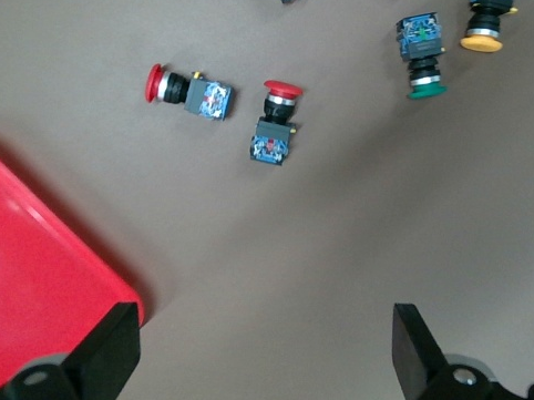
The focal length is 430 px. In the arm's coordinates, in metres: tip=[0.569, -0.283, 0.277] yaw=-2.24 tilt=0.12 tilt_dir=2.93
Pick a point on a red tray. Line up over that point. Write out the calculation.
Red tray: at (12, 257)
Going straight down, the gripper lands at: (268, 162)
Offset right in the picture ≈ -0.271 m
Offset up in the picture ≈ -0.097 m
Picture right, in the arm's axes = (cos(yaw), sin(yaw)) = (cos(-2.24), sin(-2.24)) = (-0.620, -0.784)
Picture up, in the arm's axes = (-sin(yaw), cos(yaw)) = (0.784, -0.620)
Move = offset right × picture right + offset up × picture up = -0.271 × (-0.620, -0.784) + (-0.097) × (0.784, -0.620) = (0.092, 0.273) m
New position = tip + move = (0.569, -0.283) + (0.092, 0.273) = (0.661, -0.010) m
Distance to move = √(0.092² + 0.273²) = 0.288 m
Lined up before the move (within 0.02 m)? 0.288 ≥ 0.02, so no
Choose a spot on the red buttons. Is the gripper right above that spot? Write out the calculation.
Red buttons: at (191, 90)
Going straight down, the gripper lands at: (268, 162)
Offset right in the picture ≈ -0.070 m
Offset up in the picture ≈ 0.072 m
Picture right, in the arm's axes = (cos(yaw), sin(yaw)) = (cos(-2.24), sin(-2.24)) = (-0.620, -0.784)
Picture up, in the arm's axes = (-sin(yaw), cos(yaw)) = (0.784, -0.620)
Move = offset right × picture right + offset up × picture up = -0.070 × (-0.620, -0.784) + 0.072 × (0.784, -0.620) = (0.100, 0.010) m
New position = tip + move = (0.569, -0.283) + (0.100, 0.010) = (0.669, -0.273) m
Distance to move = √(0.100² + 0.010²) = 0.100 m
Lined up (within 0.02 m)? 0.100 ≥ 0.02, so no
